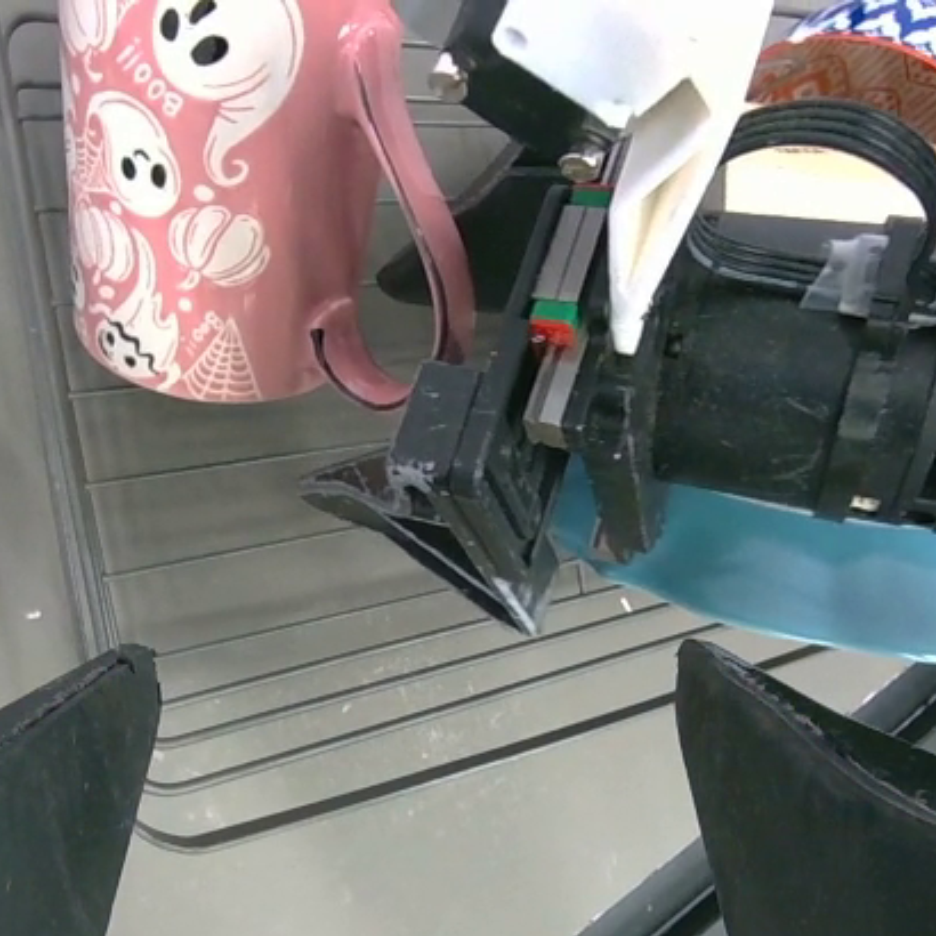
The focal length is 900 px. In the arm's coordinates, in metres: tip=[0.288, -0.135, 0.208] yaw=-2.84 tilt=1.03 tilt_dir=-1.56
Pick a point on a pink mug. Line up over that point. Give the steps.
Pink mug: at (202, 208)
Going straight down, the gripper lands at: (192, 649)
Offset right in the image ~ -0.022 m
Offset up in the image ~ 0.111 m
Image right, in the arm's axes = (cos(yaw), sin(yaw)) = (cos(-2.84), sin(-2.84)) = (-0.955, -0.297)
Image up, in the arm's axes = (-sin(yaw), cos(yaw)) = (0.297, -0.955)
Move = offset right * image right + offset up * image up = -0.022 * (-0.955, -0.297) + 0.111 * (0.297, -0.955) = (0.054, -0.099) m
Target = tip + move = (0.288, -0.135) + (0.054, -0.099) = (0.342, -0.234) m
Length of the move = sqrt(0.054**2 + (-0.099)**2) = 0.113 m
Lined up before the move (within 0.02 m)? 0.113 >= 0.02, so no
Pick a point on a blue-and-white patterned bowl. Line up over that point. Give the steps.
Blue-and-white patterned bowl: at (898, 55)
Going straight down, the gripper lands at: (192, 649)
Offset right in the image ~ 0.229 m
Offset up in the image ~ 0.217 m
Image right, in the arm's axes = (cos(yaw), sin(yaw)) = (cos(-2.84), sin(-2.84)) = (-0.955, -0.297)
Image up, in the arm's axes = (-sin(yaw), cos(yaw)) = (0.297, -0.955)
Move = offset right * image right + offset up * image up = 0.229 * (-0.955, -0.297) + 0.217 * (0.297, -0.955) = (-0.154, -0.275) m
Target = tip + move = (0.288, -0.135) + (-0.154, -0.275) = (0.134, -0.410) m
Length of the move = sqrt((-0.154)**2 + (-0.275)**2) = 0.315 m
Lined up before the move (within 0.02 m)? 0.315 >= 0.02, so no
